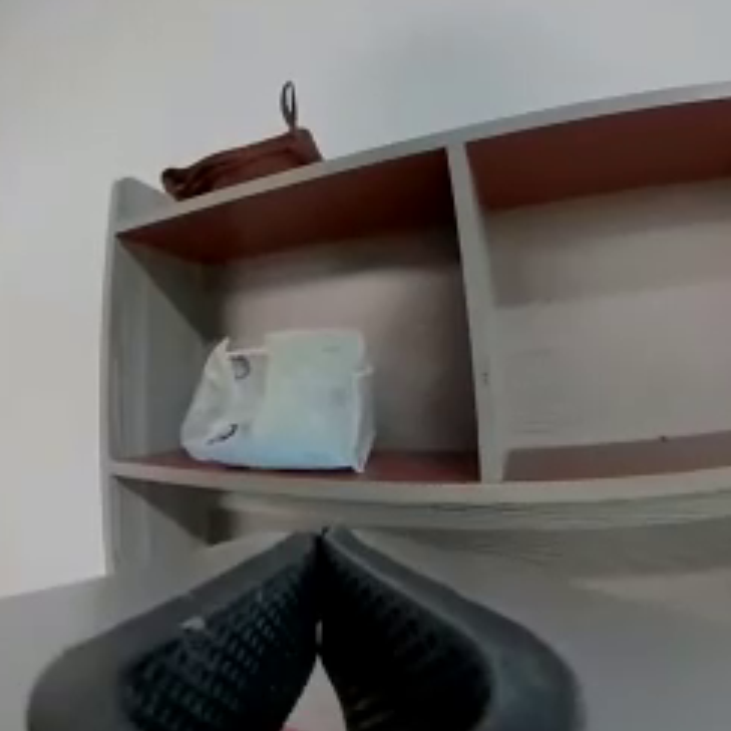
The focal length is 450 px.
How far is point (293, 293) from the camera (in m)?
0.461
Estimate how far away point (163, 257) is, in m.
0.457
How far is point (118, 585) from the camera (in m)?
0.071
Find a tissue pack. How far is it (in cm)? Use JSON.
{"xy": [278, 401], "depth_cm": 30.9}
